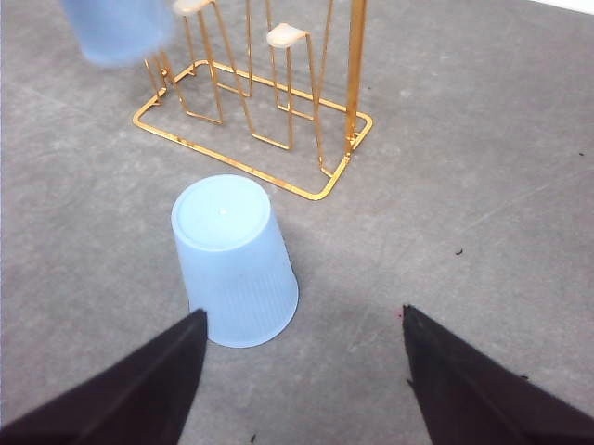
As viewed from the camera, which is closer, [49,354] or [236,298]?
[236,298]

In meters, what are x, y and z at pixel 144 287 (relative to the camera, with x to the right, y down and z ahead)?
(-0.126, 0.052, 0.330)

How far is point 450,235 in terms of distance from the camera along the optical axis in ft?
1.174

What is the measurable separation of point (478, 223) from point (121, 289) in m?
0.300

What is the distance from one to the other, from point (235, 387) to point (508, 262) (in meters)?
0.233

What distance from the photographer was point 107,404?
7.5 centimetres

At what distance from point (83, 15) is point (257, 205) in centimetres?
22.8

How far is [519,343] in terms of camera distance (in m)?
0.302

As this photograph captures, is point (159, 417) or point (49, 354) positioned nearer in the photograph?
point (159, 417)

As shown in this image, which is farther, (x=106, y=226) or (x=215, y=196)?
(x=106, y=226)

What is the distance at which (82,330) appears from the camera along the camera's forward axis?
31.0 cm

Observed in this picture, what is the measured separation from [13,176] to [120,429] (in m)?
0.415

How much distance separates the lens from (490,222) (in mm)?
365

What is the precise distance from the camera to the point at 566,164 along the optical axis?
0.405 m

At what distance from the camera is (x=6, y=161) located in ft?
1.353

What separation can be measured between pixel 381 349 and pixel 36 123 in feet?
1.366

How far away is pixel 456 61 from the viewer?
505mm

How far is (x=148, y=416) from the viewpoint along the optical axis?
86 mm

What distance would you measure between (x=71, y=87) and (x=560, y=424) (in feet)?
1.795

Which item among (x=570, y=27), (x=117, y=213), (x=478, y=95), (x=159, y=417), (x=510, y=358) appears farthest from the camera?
(x=570, y=27)

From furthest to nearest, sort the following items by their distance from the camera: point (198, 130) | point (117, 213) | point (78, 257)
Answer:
point (198, 130) → point (117, 213) → point (78, 257)

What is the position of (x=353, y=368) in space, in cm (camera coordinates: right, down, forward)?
(3.3, 10.2, 29.3)

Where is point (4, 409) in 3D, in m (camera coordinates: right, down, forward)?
(-0.200, 0.125, 0.277)
